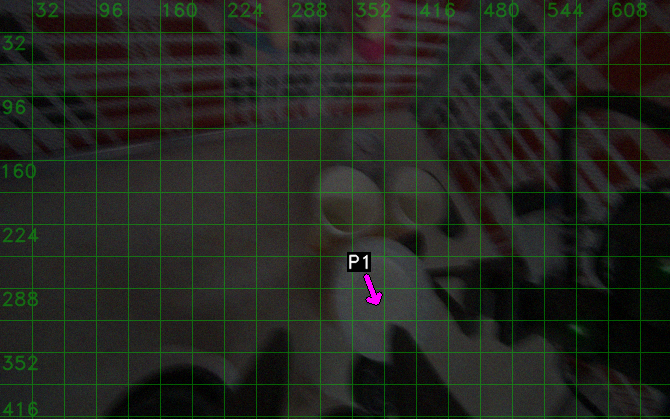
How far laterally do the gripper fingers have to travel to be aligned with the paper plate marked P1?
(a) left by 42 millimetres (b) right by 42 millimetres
b
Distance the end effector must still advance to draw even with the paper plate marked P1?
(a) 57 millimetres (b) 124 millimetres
b
